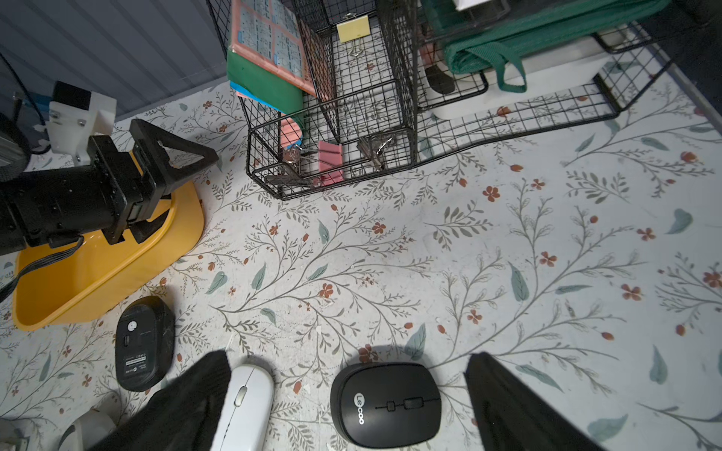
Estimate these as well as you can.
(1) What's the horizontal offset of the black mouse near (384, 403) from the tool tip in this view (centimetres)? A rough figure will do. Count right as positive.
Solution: 3
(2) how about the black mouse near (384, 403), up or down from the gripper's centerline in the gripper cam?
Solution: down
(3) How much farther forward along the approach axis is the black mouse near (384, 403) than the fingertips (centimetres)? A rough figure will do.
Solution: 7
